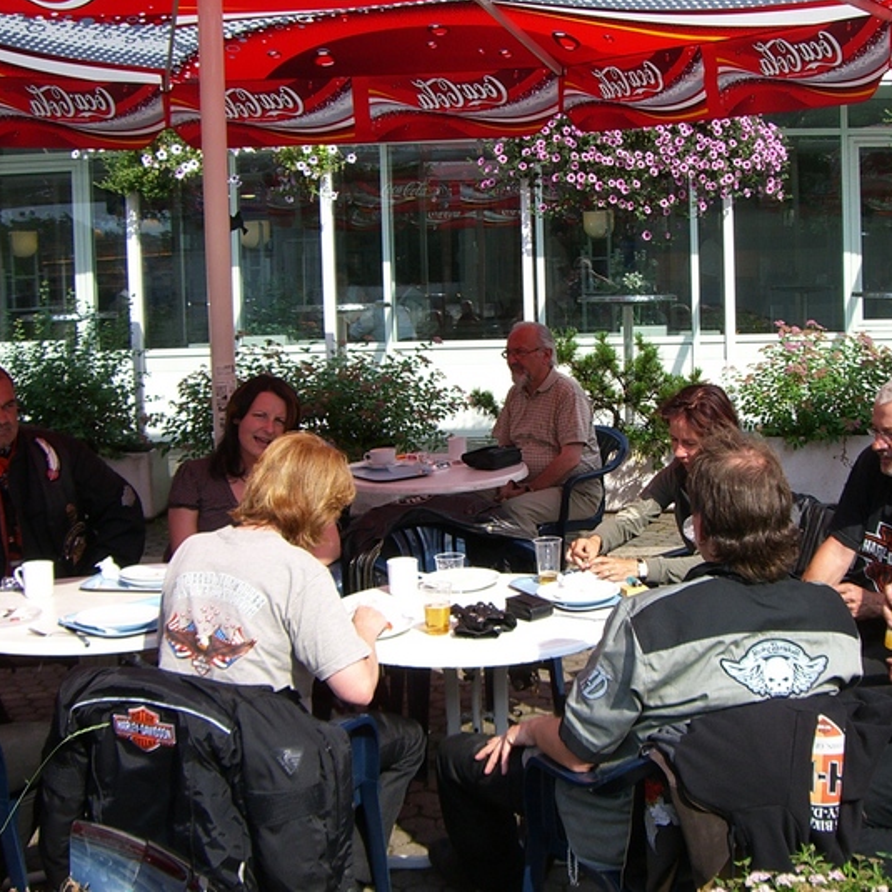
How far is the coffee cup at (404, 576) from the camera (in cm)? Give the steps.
Edges: (402, 556), (402, 597)
Physical size ≈ 10.6 cm
Size in pixels = 597 - 556 = 41 px
Focal length ≈ 1460 px
Distance from the camera = focal length · physical size / size in pixels = 1460 · 10.6 / 41 = 377.5 cm
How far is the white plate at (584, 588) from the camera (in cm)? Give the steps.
Edges: (539, 595), (620, 585)
Physical size ≈ 21.0 cm
Size in pixels = √((620 - 539)² + (595 - 585)²) = 82 px
Distance from the camera = focal length · physical size / size in pixels = 1460 · 21.0 / 82 = 373.9 cm
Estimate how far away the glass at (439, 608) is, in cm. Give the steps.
Edges: (436, 581), (438, 635)
Physical size ≈ 12.9 cm
Size in pixels = √((438 - 436)² + (635 - 581)²) = 54 px
Distance from the camera = focal length · physical size / size in pixels = 1460 · 12.9 / 54 = 348.8 cm
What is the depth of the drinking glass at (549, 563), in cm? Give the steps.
Edges: (548, 536), (548, 583)
Physical size ≈ 12.8 cm
Size in pixels = 583 - 536 = 47 px
Distance from the camera = focal length · physical size / size in pixels = 1460 · 12.8 / 47 = 397.6 cm
